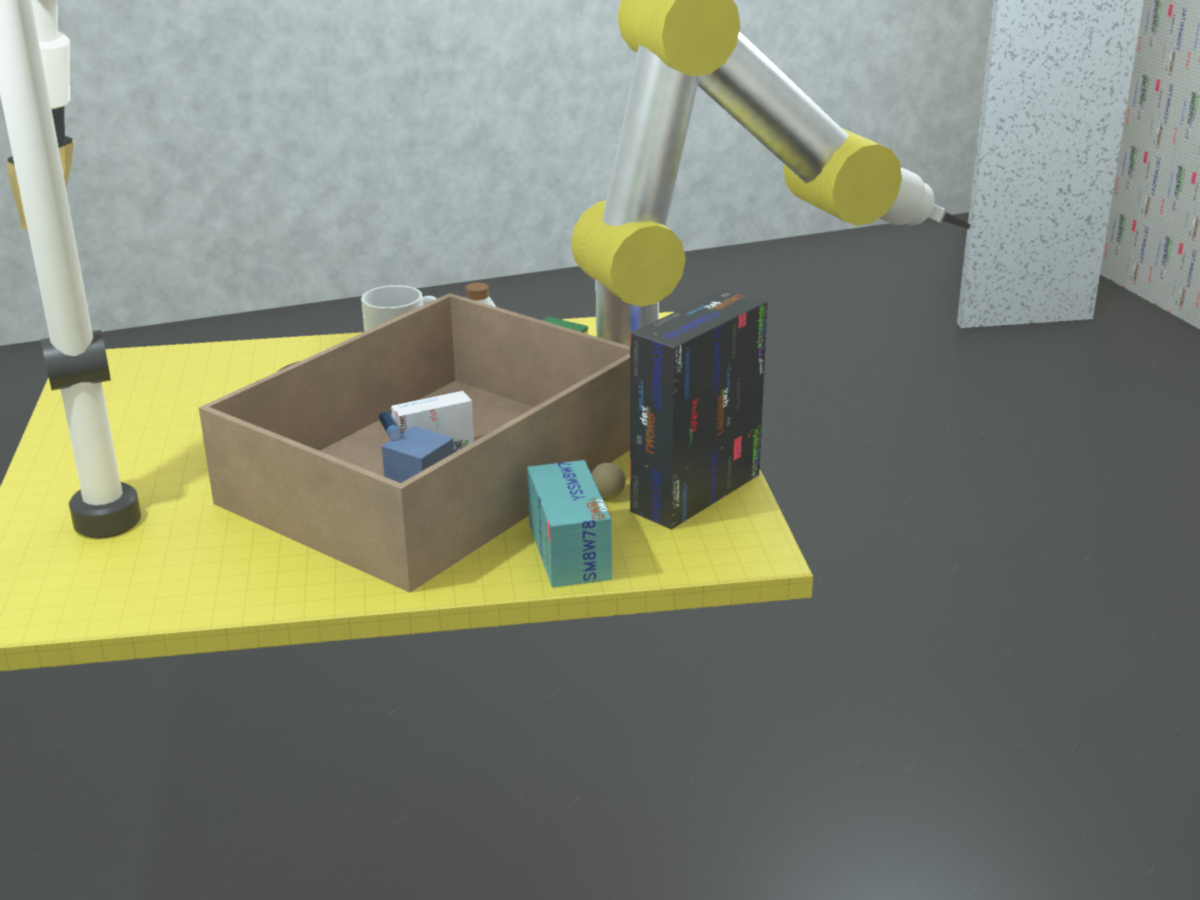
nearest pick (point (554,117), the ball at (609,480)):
the ball at (609,480)
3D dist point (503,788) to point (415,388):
98 centimetres
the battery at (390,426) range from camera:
164 centimetres
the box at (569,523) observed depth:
145 centimetres
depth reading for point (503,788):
256 centimetres
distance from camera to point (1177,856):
240 centimetres
